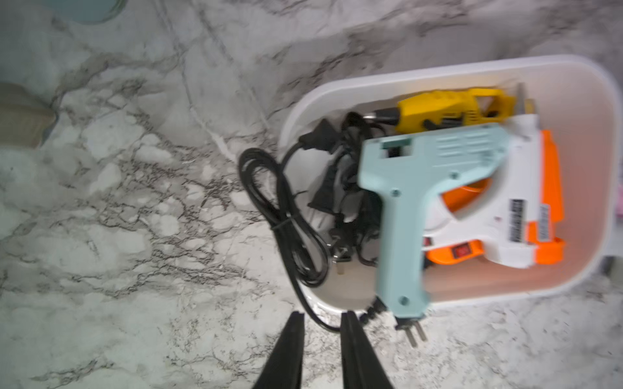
(1) Depth reading at the white storage box located at (x=336, y=91)?
A. 31.0 cm B. 14.8 cm
Solution: B
(2) what depth is the surface at (x=211, y=113) at
A. 20.6 cm B. 56.2 cm C. 34.0 cm
Solution: A
(3) How far from the camera would you say the surface at (x=288, y=140) is?
A. 15.6 cm B. 8.9 cm
Solution: A
(4) quick q: the surface at (x=545, y=214) under 8.4 cm from the cam?
A. Yes B. No
Solution: B
(5) What's the distance to the surface at (x=547, y=31) from the camera position?
A. 19.6 cm B. 37.8 cm
Solution: A
